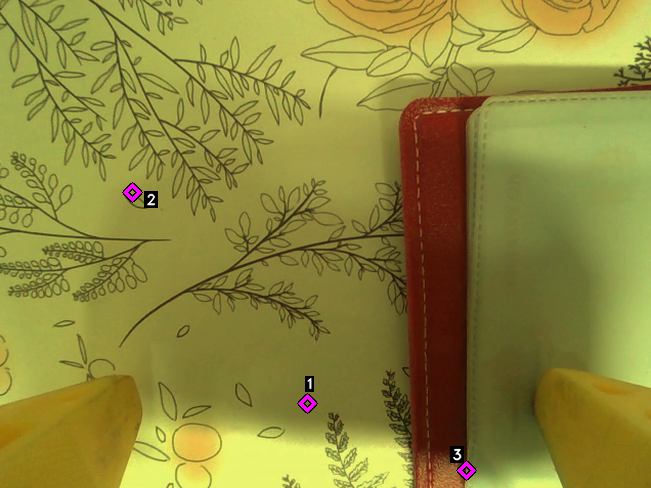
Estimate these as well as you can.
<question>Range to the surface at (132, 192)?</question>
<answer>About 9.7 centimetres</answer>
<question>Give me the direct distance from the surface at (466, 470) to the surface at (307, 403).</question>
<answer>About 4.3 centimetres</answer>
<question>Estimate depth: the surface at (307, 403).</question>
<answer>About 10.1 centimetres</answer>
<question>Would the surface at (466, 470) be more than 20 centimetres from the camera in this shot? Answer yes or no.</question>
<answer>No</answer>
